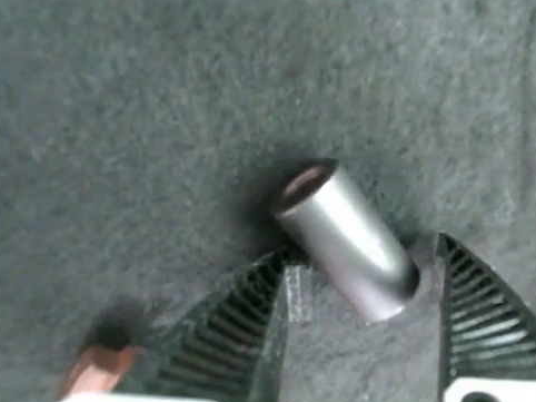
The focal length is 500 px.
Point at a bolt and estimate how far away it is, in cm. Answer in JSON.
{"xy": [98, 365], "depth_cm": 11.9}
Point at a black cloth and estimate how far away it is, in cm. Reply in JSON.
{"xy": [160, 42], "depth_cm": 11.3}
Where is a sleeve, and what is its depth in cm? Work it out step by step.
Location: (346, 238)
Edge pixels: (295, 176), (404, 307)
Apparent span = √((404 - 295)² + (307 - 176)²) = 170 px
Actual span ≈ 4.1 cm
Depth = focal length × actual span / apparent span = 500 × 4.1 / 170 = 12.1 cm
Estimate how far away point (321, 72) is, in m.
0.125
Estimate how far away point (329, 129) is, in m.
0.129
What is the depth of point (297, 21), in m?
0.120
